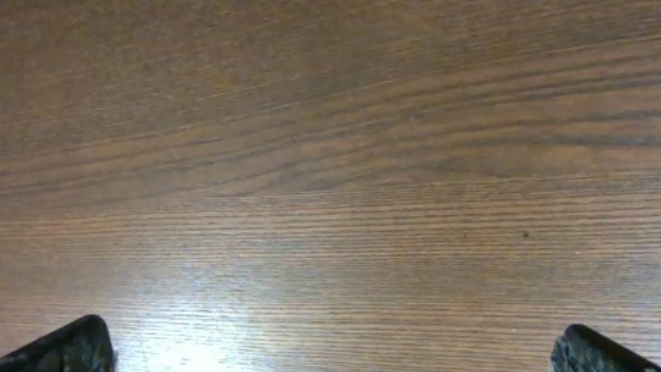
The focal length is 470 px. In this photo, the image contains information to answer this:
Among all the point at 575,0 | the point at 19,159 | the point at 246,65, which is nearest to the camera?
the point at 575,0

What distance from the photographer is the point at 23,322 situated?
280 mm

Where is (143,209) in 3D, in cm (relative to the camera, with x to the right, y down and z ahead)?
(-9.3, 1.2, 23.6)

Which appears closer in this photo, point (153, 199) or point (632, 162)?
point (632, 162)

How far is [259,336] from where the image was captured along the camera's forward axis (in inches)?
9.04

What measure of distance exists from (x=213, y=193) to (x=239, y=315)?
0.061 m

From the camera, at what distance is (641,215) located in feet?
0.547

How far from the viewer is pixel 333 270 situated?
0.210 m

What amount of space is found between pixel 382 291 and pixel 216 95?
0.114 m

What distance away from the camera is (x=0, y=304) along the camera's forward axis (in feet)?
0.929

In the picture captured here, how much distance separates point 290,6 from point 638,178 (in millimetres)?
149

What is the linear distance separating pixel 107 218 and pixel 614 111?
23.5 cm

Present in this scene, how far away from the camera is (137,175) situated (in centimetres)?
23.3

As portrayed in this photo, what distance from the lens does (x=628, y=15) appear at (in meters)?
0.156

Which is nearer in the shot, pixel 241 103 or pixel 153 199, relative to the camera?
pixel 241 103

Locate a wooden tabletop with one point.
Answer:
(343, 93)

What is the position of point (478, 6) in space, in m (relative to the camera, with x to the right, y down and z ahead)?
(0.055, -0.066, 0.170)

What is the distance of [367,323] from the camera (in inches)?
8.27
